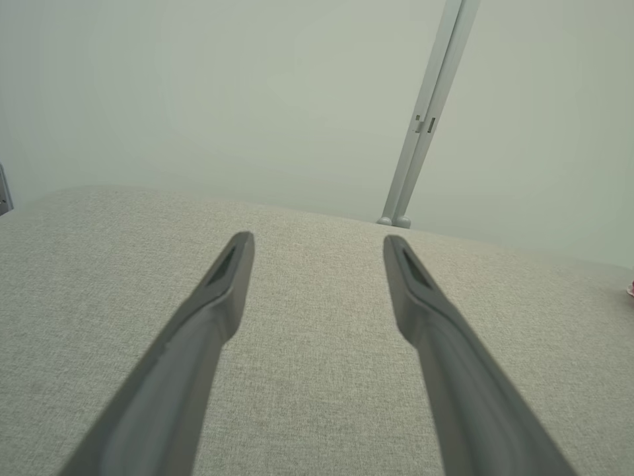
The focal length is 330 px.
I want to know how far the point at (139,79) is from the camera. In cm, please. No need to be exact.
63 cm

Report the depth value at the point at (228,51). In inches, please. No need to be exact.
24 in

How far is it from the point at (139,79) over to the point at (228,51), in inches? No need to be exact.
8 in

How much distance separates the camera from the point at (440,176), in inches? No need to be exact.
31 in

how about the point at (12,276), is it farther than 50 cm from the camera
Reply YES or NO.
NO

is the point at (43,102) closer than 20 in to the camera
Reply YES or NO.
NO

